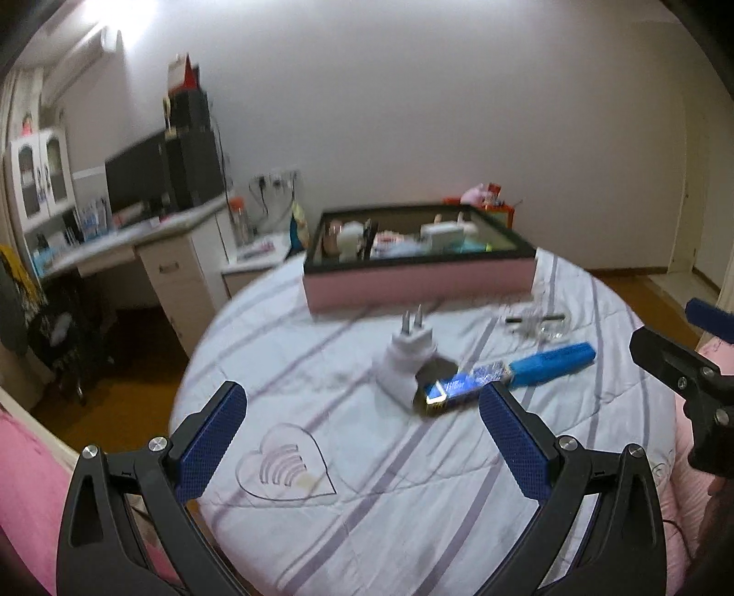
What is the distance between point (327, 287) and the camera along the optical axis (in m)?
0.30

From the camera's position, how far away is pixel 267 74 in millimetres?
998

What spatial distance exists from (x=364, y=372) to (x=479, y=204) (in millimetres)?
1275

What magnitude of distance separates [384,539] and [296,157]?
1.46 metres

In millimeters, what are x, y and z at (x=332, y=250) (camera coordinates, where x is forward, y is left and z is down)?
(426, 41, -79)

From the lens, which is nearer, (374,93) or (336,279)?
(336,279)

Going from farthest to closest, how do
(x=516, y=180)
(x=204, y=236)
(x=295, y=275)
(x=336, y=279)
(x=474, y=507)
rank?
(x=516, y=180) > (x=204, y=236) > (x=295, y=275) > (x=336, y=279) > (x=474, y=507)

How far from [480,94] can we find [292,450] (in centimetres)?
162.5

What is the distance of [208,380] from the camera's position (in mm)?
229

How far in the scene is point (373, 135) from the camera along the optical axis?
1.21 m

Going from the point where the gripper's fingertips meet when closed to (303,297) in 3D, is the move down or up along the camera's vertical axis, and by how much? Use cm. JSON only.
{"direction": "up", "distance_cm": 4.0}

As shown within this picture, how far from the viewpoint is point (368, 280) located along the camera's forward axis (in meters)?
0.30

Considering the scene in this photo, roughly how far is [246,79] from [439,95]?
97.3 cm

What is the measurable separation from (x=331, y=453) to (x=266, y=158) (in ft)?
4.68

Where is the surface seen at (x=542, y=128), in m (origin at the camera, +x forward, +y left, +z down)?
(1.137, -1.041, -0.991)

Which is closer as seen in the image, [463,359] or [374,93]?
[463,359]

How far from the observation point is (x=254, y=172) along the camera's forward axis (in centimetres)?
127.3

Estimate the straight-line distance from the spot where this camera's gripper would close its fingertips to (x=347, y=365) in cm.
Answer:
11.0

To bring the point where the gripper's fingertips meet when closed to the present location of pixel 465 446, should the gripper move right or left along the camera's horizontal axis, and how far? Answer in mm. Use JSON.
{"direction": "right", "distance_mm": 70}

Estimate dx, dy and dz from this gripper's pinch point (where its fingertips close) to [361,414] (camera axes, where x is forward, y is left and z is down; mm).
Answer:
(63, -2, 46)

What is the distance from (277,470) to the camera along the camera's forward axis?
0.509 ft

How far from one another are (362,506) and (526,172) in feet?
5.65

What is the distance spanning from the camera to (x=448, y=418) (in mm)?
181

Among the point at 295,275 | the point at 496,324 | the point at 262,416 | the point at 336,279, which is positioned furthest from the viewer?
the point at 295,275

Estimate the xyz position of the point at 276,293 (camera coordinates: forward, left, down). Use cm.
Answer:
(35.8, 10.9, -1.1)

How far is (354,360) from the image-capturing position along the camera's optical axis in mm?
243
